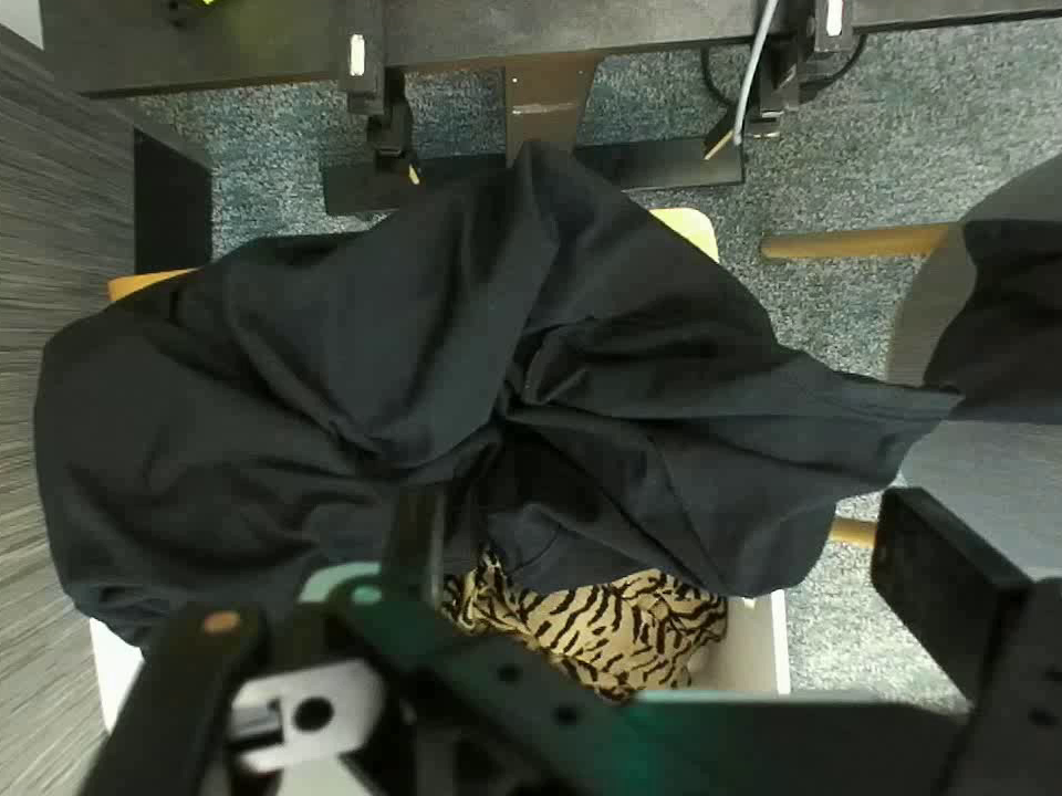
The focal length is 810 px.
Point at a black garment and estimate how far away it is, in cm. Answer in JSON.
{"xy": [518, 355], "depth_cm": 41.9}
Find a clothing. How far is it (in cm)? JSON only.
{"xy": [621, 631], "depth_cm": 51.3}
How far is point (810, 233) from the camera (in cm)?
111.6
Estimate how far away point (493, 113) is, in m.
1.175
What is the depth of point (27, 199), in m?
0.757
